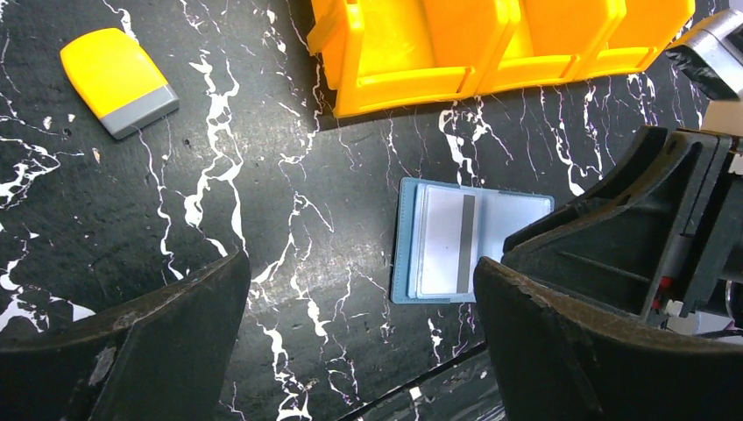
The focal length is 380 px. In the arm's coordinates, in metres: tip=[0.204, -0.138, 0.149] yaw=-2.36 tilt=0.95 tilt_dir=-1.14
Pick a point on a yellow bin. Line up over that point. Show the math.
Yellow bin: at (408, 50)
Going straight down, the gripper lands at: (278, 238)
Error right in the image ≈ 0.105 m
Error up in the image ≈ 0.152 m
Image right, in the arm's axes = (cos(yaw), sin(yaw)) = (cos(-2.36), sin(-2.36)) = (-0.710, -0.704)
Image up, in the arm's axes = (-sin(yaw), cos(yaw)) = (0.704, -0.710)
Move = error right × image right + error up × image up = 0.105 × (-0.710, -0.704) + 0.152 × (0.704, -0.710) = (0.032, -0.182) m
Goal = tip + move = (0.204, -0.138) + (0.032, -0.182) = (0.236, -0.320) m
Length of the move = √(0.032² + (-0.182)²) = 0.185 m
Lined up to begin with (within 0.02 m)? 0.185 ≥ 0.02, so no
